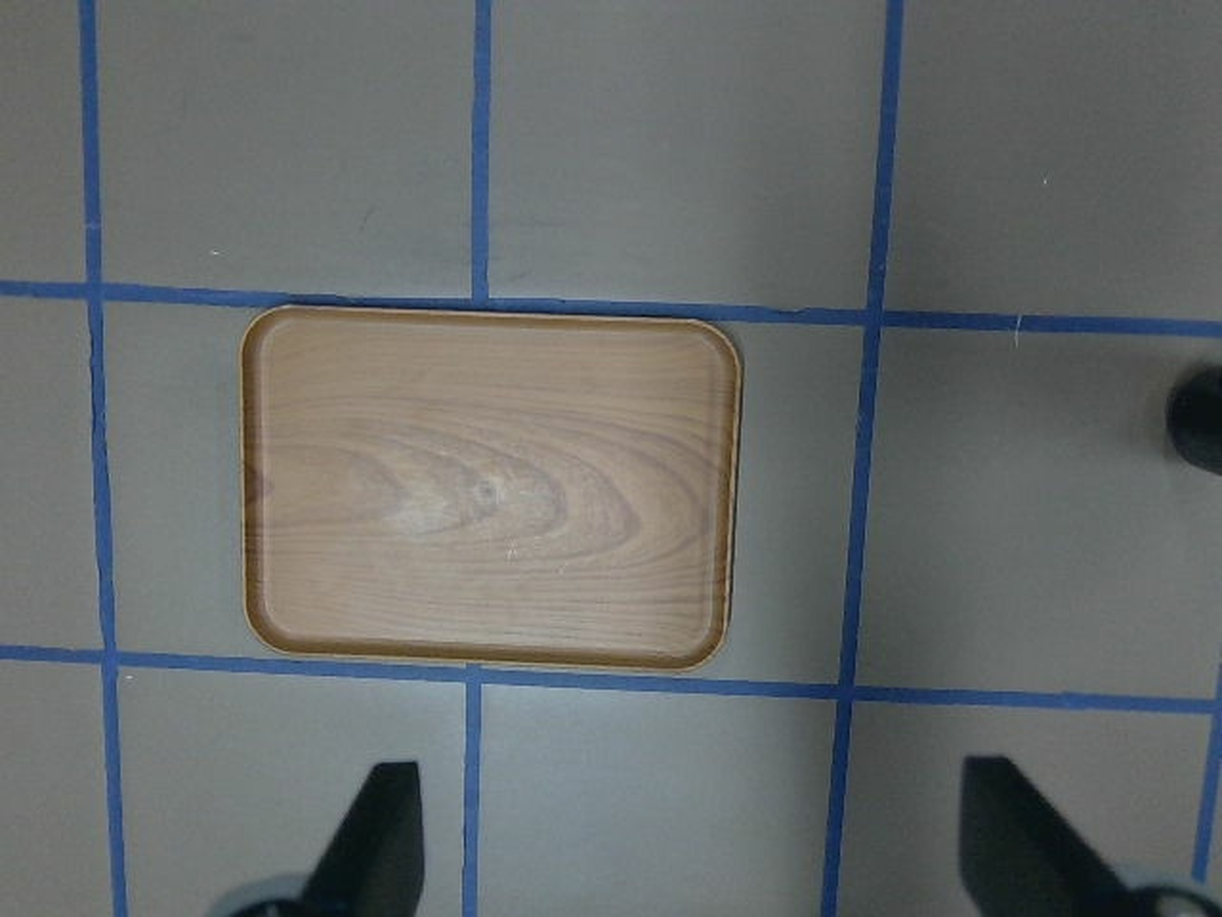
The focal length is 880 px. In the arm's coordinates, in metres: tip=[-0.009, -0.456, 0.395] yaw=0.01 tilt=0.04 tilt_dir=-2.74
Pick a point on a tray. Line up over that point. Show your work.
Tray: at (493, 488)
Spot straight below the gripper: (660, 475)
Error right in the image ≈ -0.106 m
Error up in the image ≈ -0.007 m
Image right, in the arm's axes = (cos(yaw), sin(yaw)) = (cos(0.01), sin(0.01)) = (1.000, 0.010)
Image up, in the arm's axes = (-sin(yaw), cos(yaw)) = (-0.010, 1.000)
Move = error right × image right + error up × image up = -0.106 × (1.000, 0.010) + (-0.007) × (-0.010, 1.000) = (-0.106, -0.008) m
Goal = tip + move = (-0.009, -0.456) + (-0.106, -0.008) = (-0.115, -0.464) m
Length of the move = √((-0.106)² + (-0.008)²) = 0.106 m
Lined up already (within 0.02 m)? 0.106 ≥ 0.02, so no
